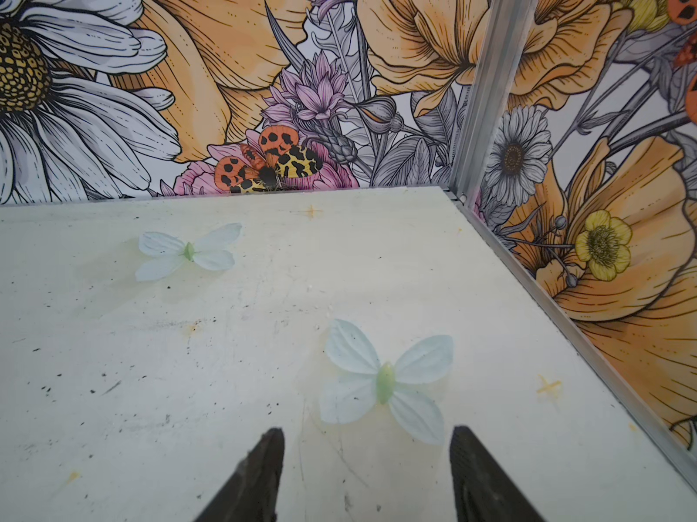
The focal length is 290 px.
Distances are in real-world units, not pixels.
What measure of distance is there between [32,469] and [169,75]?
1.199 ft

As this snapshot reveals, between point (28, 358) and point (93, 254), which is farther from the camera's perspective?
point (93, 254)

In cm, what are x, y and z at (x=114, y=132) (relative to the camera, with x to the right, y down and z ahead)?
(-28.6, -14.8, 39.1)

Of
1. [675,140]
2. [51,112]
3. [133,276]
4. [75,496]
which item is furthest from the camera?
[51,112]

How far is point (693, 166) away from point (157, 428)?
16.25 inches

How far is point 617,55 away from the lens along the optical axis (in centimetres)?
25.5

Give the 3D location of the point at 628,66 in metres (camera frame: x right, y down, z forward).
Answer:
(0.246, -0.159, 0.245)

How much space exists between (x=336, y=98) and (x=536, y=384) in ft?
1.267

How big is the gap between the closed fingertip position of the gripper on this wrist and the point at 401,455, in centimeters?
10.4

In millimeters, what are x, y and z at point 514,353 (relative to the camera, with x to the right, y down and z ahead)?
(137, 71, 228)

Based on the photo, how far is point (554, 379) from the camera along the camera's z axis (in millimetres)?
211

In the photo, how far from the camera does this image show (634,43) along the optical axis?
240 millimetres

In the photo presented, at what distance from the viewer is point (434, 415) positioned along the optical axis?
0.191 metres

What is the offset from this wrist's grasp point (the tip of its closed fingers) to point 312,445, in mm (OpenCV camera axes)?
(-27, 53, 87)

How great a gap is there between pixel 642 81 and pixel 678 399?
25.0cm

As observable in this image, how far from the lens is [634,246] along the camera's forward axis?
0.247 meters

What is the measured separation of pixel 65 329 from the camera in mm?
245

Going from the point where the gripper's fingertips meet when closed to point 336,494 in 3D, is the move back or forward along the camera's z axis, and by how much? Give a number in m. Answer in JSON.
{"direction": "forward", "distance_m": 0.068}

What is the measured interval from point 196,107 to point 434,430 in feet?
1.394

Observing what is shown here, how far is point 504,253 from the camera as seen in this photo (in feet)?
1.049

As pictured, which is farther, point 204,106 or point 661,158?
point 204,106

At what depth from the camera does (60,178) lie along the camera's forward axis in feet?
1.350

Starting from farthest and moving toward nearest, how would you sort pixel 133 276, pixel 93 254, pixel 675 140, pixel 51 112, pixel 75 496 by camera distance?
pixel 51 112
pixel 93 254
pixel 133 276
pixel 675 140
pixel 75 496

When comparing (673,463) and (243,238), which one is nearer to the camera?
(673,463)

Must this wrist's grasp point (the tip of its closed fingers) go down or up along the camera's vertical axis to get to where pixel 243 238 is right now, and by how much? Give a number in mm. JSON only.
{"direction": "up", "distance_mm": 76}

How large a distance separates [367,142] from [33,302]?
1.311 ft

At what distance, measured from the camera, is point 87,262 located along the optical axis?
0.303m
